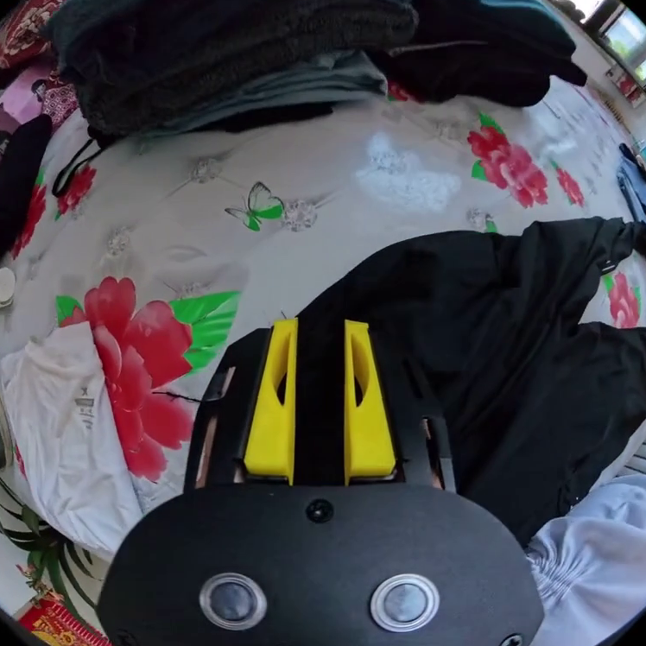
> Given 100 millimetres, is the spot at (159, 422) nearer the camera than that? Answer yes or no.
no
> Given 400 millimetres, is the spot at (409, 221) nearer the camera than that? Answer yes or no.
yes
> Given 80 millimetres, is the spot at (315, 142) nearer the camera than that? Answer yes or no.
no
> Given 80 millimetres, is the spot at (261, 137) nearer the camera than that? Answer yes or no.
no
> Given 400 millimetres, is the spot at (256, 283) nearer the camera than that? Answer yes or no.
yes
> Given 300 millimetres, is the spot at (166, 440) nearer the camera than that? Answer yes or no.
yes
